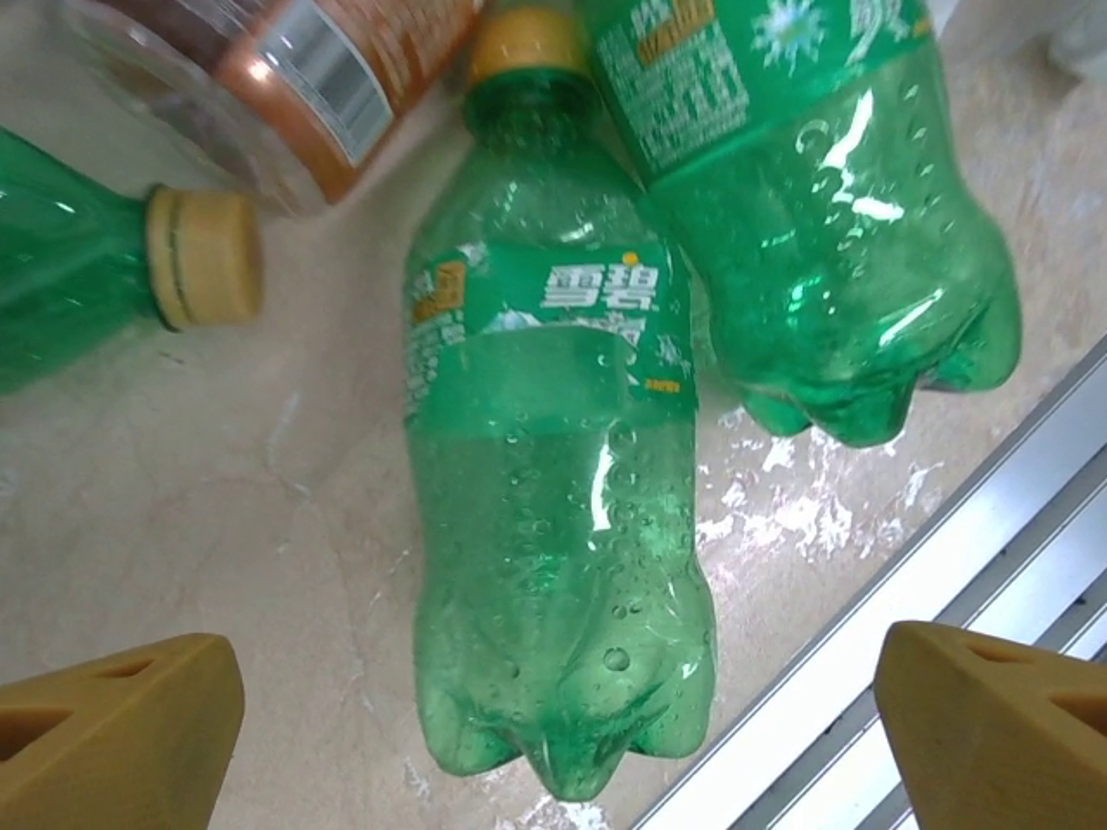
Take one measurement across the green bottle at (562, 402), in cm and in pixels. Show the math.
Real size ≈ 5.8 cm
Edge pixels: (406, 408), (698, 397)
Apparent size = sqrt((698 - 406)^2 + (408 - 397)^2) = 292 px
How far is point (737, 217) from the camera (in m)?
0.13
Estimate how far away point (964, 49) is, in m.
0.18
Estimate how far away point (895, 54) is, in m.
0.12
